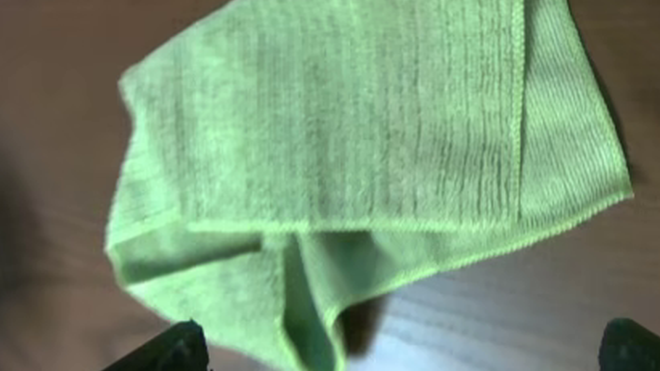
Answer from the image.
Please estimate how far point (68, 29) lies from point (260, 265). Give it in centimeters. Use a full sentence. The vector from point (68, 29) to point (260, 265) has a length of 20.8 cm.
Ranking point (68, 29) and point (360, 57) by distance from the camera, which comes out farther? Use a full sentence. Of point (68, 29) and point (360, 57), the one farther from the camera is point (68, 29).
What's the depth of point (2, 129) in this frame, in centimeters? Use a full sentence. In camera coordinates, point (2, 129) has a depth of 38.1 cm.
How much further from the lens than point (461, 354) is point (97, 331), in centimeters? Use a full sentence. The difference in camera distance, point (97, 331) minus point (461, 354), is 11.0 cm.
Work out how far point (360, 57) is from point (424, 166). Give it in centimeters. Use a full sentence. The distance of point (360, 57) from point (424, 166) is about 5.9 cm.
